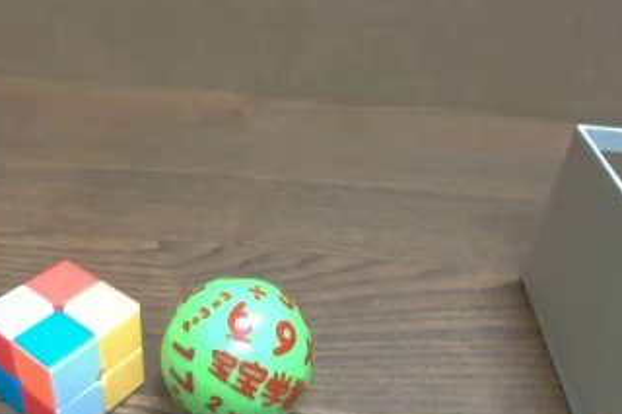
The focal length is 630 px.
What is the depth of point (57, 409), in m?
0.254
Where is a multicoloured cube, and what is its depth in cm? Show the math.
Pixel: (63, 325)
Opposite edges: (18, 286), (113, 407)
Apparent size = √((113 - 18)² + (407 - 286)²) = 154 px
Real size ≈ 6.8 cm
Distance = focal length · real size / apparent size = 630 · 6.8 / 154 = 27.8 cm
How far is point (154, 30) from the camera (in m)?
0.572
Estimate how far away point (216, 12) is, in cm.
55.9
